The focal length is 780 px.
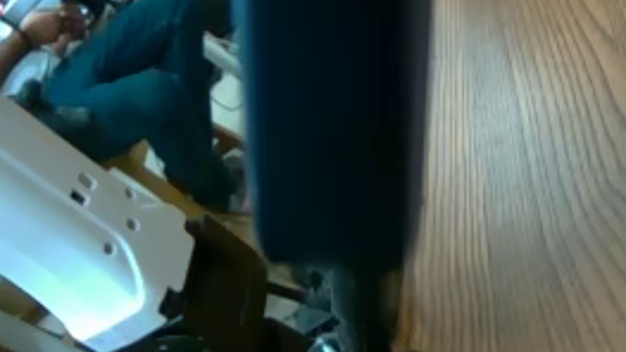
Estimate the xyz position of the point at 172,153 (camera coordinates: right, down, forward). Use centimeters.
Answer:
(-33.1, -5.7, 189.4)

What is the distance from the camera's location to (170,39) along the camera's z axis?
6.305ft

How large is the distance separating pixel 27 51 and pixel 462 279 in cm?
170.8

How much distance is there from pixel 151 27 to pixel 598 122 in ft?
5.28

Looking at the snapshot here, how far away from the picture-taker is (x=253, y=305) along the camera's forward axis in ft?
1.40

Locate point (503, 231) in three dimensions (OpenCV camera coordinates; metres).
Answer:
(0.120, 0.035, 0.481)

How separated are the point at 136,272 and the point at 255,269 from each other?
0.08m

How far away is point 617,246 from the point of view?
0.40 metres

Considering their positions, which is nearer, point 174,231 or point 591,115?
point 174,231

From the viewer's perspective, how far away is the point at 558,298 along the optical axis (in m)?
0.42

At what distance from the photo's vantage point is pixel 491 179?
1.699 feet

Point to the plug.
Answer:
(362, 303)

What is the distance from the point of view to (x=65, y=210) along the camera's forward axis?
35.9cm

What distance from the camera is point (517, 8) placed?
60.8 centimetres

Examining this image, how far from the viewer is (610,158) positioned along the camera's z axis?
438mm

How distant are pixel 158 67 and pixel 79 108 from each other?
26.6 centimetres
